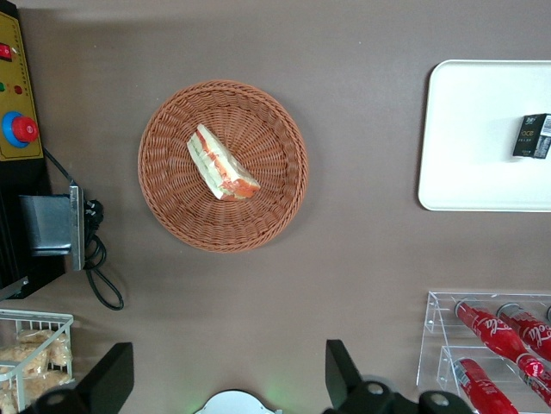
Question: Camera-wise, the sandwich or the cream tray, which is closer?
Answer: sandwich

Question: How wide does the hand have to open to take the sandwich, in mm? Digits only.
Answer: 60

Question: Would you mind estimating how wide the round reddish-brown wicker basket is, in mm? Digits only.
Answer: 291

